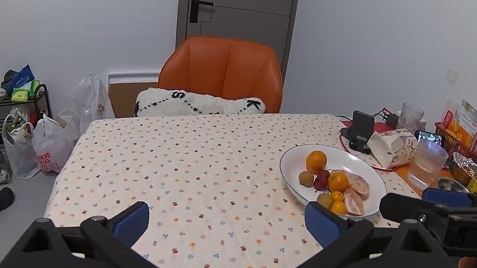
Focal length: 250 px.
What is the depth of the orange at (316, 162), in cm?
46.6
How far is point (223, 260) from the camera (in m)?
0.293
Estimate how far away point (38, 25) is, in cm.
125.8
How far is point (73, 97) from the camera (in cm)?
137.9
